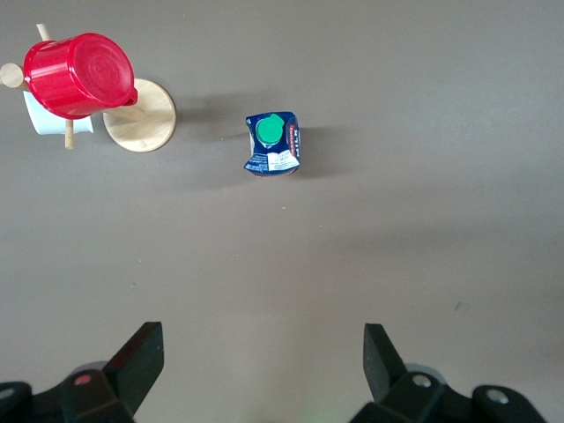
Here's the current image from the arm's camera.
How much distance lies between the surface at (11, 214) and the surface at (220, 210), point to point? Use centimeters. Number only.

39.0

ok so the surface at (116, 112) and the surface at (220, 210), which one is further away from the camera in this shot

surface at (220, 210)

closer one? the surface at (372, 373) / the surface at (417, 311)

surface at (372, 373)

How far does the surface at (11, 214) lie from the point of view of this shot? Use centimeters. Number only.

62.7

Would you say the surface at (503, 166) sits under 100cm away from the camera? True or false?

True

